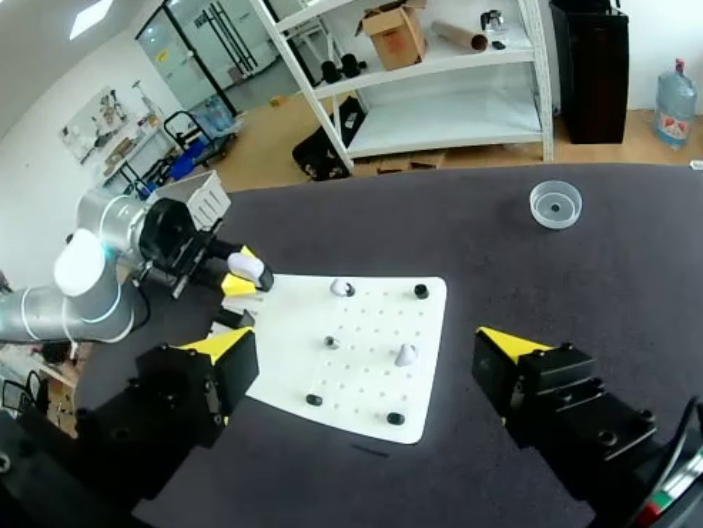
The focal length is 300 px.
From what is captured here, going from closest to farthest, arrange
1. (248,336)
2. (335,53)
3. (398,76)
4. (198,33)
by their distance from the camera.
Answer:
(248,336) < (398,76) < (335,53) < (198,33)

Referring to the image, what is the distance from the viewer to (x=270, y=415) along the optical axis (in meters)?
0.28

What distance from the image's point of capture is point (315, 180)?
188.0 cm

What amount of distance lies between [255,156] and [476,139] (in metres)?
2.13

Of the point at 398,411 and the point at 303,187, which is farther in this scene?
the point at 303,187

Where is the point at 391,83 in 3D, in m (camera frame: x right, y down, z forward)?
(0.243, -1.156, 1.681)

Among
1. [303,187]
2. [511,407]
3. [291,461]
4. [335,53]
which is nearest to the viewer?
[511,407]

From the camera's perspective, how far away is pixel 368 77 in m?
1.18

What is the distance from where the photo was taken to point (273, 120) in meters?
3.12

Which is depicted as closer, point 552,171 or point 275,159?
point 552,171

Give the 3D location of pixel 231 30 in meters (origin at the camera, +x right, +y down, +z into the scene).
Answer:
(-1.578, -2.809, 2.688)

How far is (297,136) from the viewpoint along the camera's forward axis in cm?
252.4

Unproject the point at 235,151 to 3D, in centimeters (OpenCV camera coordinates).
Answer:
(-131.9, -121.7, 304.7)

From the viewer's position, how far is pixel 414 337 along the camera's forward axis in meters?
0.27

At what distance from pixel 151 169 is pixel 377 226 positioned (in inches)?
170.21

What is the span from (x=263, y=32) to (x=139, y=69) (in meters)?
2.02

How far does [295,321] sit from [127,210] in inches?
11.21

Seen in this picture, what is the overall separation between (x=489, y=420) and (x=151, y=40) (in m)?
5.12

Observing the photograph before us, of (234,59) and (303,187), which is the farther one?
(234,59)

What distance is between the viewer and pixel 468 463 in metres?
0.19

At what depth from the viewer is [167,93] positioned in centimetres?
337.0

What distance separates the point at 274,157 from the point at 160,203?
2338 millimetres

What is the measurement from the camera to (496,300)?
25.6 cm
